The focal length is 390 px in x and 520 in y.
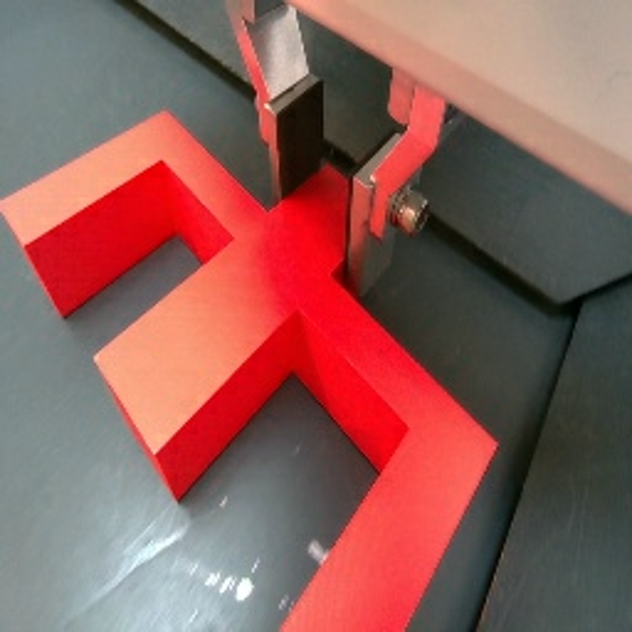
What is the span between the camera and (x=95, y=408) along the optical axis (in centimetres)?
13.3

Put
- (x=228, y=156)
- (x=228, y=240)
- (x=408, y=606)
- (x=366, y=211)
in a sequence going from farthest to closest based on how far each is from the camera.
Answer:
(x=228, y=156) → (x=228, y=240) → (x=366, y=211) → (x=408, y=606)

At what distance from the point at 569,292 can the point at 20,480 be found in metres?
0.210

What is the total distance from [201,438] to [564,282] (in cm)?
15.3

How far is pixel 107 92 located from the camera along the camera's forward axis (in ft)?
0.691

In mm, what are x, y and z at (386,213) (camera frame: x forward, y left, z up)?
(118, -24, 23)

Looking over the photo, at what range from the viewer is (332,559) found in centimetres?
9.2

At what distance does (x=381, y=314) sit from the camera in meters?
0.162

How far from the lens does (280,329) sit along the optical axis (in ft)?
0.410

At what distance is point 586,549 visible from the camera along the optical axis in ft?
0.343

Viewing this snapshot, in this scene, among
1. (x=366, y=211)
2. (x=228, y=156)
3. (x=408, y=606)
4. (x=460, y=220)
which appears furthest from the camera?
(x=228, y=156)

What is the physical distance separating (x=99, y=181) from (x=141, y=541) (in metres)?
0.097

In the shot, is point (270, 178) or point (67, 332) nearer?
point (67, 332)

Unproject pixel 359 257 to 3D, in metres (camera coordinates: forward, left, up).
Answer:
(0.134, -0.017, 0.015)

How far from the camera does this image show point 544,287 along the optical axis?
0.540 feet

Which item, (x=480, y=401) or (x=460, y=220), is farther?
(x=460, y=220)

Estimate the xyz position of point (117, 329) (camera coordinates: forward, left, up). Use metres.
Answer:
(0.147, 0.074, -0.004)

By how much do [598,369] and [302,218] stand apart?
116 mm

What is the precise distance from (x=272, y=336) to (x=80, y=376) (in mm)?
73

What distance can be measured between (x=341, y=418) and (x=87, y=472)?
0.278 feet

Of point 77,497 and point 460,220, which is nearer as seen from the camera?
point 77,497

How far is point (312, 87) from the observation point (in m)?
0.134

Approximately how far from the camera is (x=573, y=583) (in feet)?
0.332
